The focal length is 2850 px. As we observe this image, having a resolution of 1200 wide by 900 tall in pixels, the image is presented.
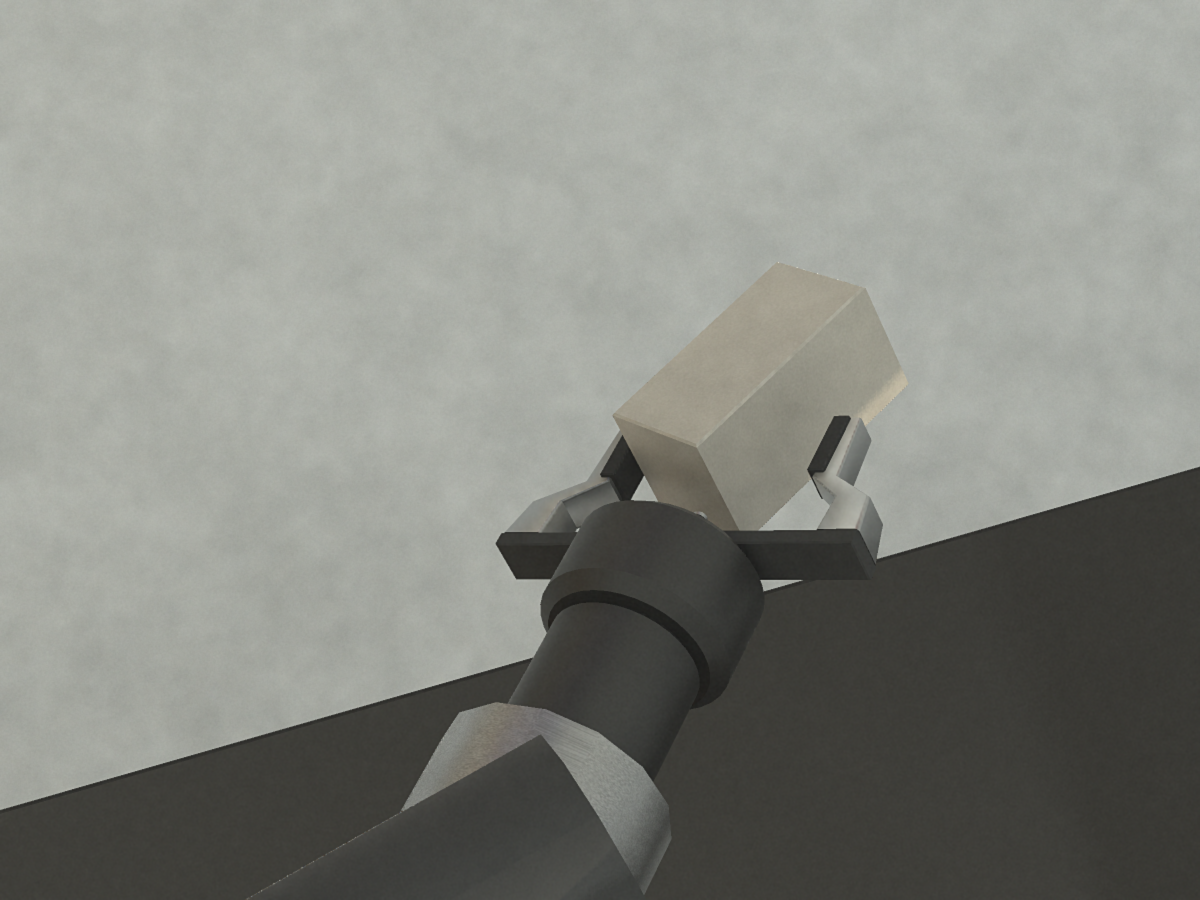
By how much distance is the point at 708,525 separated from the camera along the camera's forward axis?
88.6 cm

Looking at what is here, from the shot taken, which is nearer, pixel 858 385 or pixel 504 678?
pixel 858 385

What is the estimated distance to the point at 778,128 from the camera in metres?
1.809

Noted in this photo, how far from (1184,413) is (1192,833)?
0.739 metres

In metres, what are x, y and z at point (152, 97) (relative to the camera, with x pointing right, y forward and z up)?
(-0.286, 1.821, 0.225)

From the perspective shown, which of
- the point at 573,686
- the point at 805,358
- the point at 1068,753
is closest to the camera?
the point at 573,686

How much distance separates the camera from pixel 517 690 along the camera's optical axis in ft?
2.833

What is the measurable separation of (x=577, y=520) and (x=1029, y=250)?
2.881 ft

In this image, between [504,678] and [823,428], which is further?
[504,678]

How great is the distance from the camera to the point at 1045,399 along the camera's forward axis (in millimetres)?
1747

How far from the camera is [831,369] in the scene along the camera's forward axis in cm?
94.8

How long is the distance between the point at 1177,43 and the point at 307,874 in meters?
1.185

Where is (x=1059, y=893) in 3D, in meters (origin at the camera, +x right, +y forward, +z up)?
(0.166, 1.030, -0.160)

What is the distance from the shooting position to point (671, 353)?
176.0cm

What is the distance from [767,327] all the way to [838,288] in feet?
0.089

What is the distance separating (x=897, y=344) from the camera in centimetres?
176.0

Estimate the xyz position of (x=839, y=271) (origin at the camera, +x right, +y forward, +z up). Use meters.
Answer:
(0.149, 1.776, 0.111)

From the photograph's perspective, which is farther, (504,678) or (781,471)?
(504,678)

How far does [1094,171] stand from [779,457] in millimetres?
908

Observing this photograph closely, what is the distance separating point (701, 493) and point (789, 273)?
86 millimetres

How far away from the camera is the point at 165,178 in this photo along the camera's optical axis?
1802 millimetres

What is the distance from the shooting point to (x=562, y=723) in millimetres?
826

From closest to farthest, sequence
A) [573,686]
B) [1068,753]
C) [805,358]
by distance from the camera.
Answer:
[573,686] → [805,358] → [1068,753]
